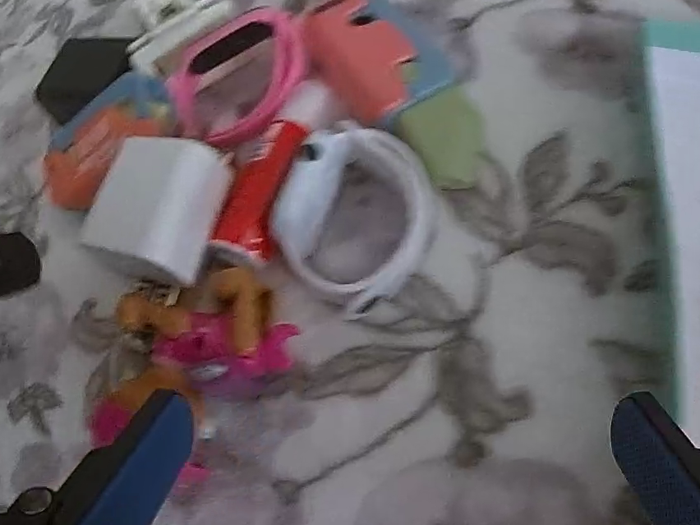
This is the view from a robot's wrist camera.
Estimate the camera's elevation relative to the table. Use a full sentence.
The camera is 15.9 cm above the table.

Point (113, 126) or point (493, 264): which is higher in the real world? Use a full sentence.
Of point (113, 126) and point (493, 264), point (113, 126) is higher.

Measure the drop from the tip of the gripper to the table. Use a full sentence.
The fingertips are 2.6 cm off the table.

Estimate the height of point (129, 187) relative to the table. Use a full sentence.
Relative to the table, the height of point (129, 187) is 4.1 cm.

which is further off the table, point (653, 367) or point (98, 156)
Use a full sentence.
Of point (653, 367) and point (98, 156), point (98, 156) is higher.

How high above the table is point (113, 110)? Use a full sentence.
Measured up from the table, point (113, 110) is at 3.4 cm.

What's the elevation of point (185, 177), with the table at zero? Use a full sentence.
Point (185, 177) is 4.0 cm above the table.

